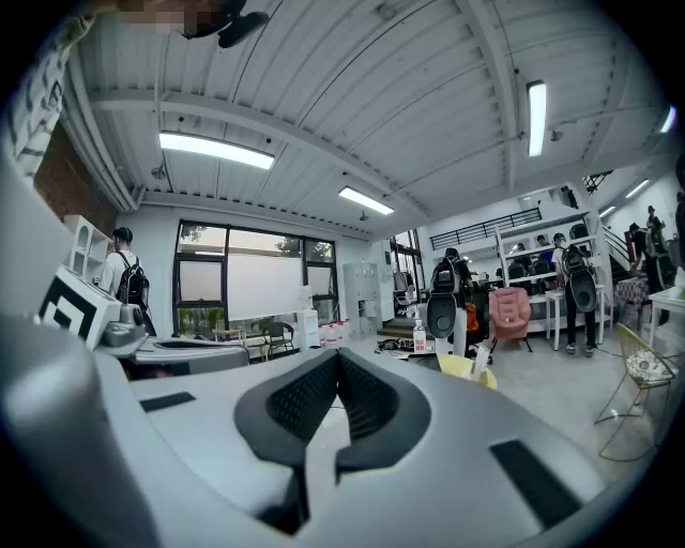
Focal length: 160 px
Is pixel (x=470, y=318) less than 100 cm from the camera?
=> No.
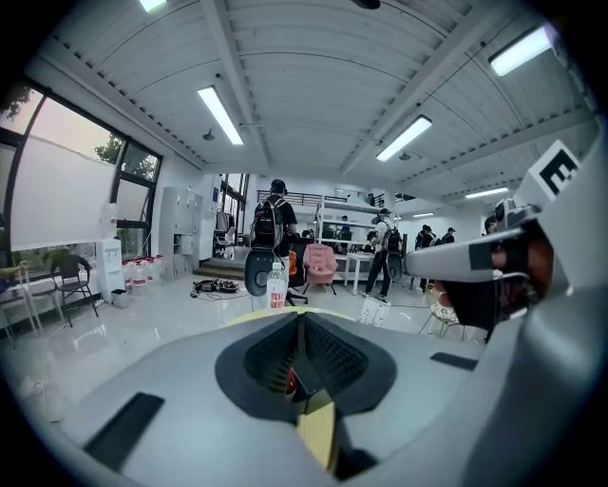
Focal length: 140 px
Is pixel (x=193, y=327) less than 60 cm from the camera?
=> No.
